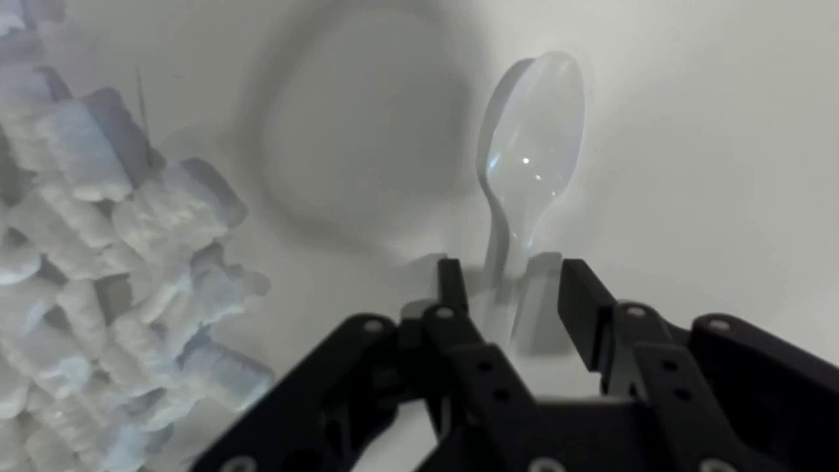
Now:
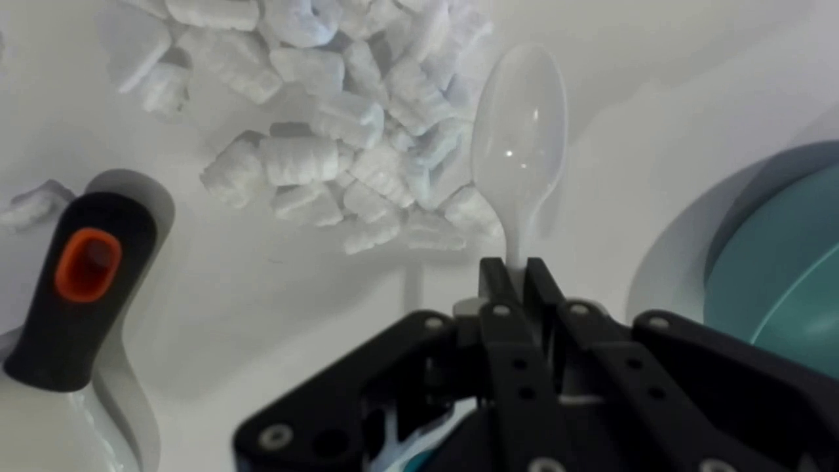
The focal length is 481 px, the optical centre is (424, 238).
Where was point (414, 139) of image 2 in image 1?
[129, 397]
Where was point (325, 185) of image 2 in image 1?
[6, 418]
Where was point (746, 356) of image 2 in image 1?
on the gripper
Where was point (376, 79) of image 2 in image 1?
[86, 328]
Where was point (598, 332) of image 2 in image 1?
on the gripper
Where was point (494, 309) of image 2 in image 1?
on the gripper
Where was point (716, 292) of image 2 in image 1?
out of view
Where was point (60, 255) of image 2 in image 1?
out of view
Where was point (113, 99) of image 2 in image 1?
out of view
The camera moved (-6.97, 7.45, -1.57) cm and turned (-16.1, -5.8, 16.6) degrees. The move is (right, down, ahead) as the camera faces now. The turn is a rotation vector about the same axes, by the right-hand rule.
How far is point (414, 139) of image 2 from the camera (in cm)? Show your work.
Match in image 1: (129, 397)
Lens distortion: small
With the camera's turn undone = (129, 397) rotated by (16.1, 5.8, -16.6) degrees = (241, 315)
Disparity in y = 315 - 139 = 176 px
Pixels from centre = 315 - 238 = 77 px
Depth = (focal length * move down - pixels from centre * move ahead) / disparity = (481 * 7.45 - 77 * (-1.57)) / 176 = (3583.45 - (-120.89)) / 176 = 3704.34 / 176 = 21.0 cm
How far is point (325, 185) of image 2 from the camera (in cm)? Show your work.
Match in image 1: (6, 418)
Lens distortion: small
With the camera's turn undone = (6, 418) rotated by (16.1, 5.8, -16.6) degrees = (153, 357)
Disparity in x = 153 - 325 = -172 px
Pixels from centre = 153 - 424 = -271 px
Depth = (focal length * move right - pixels from centre * move ahead) / disparity = (481 * (-6.97) - (-271) * (-1.57)) / (-172) = (-3352.57 - 425.47) / (-172) = -3778.04 / (-172) = 22.0 cm
